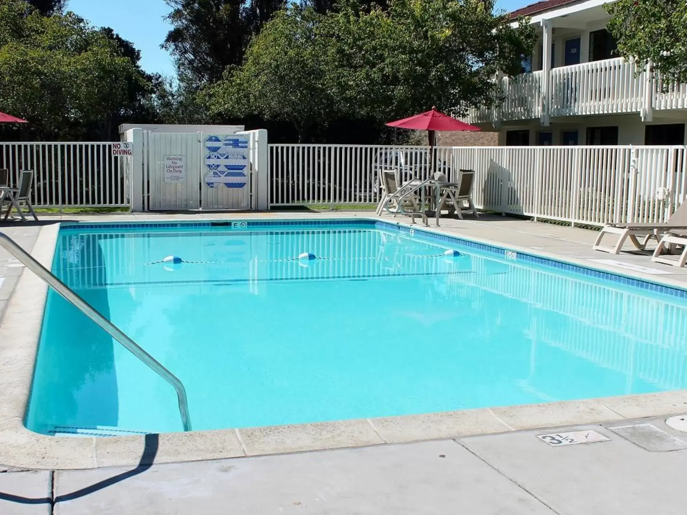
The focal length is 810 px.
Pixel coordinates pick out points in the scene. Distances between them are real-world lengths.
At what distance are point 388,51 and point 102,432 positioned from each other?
17.9 metres

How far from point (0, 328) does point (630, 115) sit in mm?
18255

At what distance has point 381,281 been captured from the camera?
10.9 meters

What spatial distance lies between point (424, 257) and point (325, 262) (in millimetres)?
1651

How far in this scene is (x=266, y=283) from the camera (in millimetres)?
10649

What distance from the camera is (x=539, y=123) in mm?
23684

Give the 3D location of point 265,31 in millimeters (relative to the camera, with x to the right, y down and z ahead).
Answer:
(-2592, -7474, 26771)

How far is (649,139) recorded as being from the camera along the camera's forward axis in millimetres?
21203

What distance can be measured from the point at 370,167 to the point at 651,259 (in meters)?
9.90

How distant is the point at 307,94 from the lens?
23.4 m

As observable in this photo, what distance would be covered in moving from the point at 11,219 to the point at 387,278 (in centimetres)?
882

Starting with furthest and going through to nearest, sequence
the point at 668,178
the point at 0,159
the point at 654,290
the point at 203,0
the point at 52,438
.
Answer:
the point at 203,0 → the point at 0,159 → the point at 668,178 → the point at 654,290 → the point at 52,438

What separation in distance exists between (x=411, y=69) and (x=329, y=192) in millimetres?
3883

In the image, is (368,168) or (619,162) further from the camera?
(368,168)

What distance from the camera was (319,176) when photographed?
20.0 meters

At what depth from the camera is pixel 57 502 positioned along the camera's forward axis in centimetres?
312

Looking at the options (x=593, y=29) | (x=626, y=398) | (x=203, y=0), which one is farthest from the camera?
(x=203, y=0)

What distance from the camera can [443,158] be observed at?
20.3 meters

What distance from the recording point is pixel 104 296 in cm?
948

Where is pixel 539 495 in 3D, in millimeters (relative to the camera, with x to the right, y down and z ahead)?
(797, 970, 3334)

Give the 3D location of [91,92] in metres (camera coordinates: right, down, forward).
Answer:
(-6.56, -4.30, 20.88)

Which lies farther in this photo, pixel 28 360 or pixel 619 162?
pixel 619 162

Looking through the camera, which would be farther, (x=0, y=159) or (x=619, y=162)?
(x=0, y=159)
